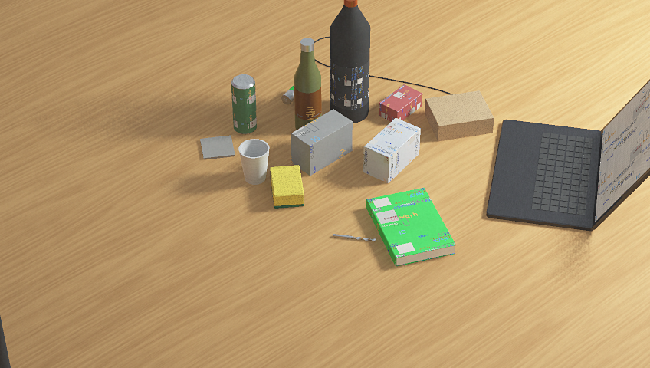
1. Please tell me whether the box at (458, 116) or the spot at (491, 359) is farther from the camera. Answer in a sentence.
The more distant is the box at (458, 116).
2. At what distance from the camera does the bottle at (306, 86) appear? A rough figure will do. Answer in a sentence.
The bottle at (306, 86) sits about 3.3 m away.
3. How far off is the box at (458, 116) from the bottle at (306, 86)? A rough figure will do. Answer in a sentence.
That's roughly 0.4 m.
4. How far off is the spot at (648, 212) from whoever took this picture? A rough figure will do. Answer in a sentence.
It's roughly 3.1 m from the lens.
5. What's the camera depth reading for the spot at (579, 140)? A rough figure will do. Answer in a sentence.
It's about 3.3 m away.
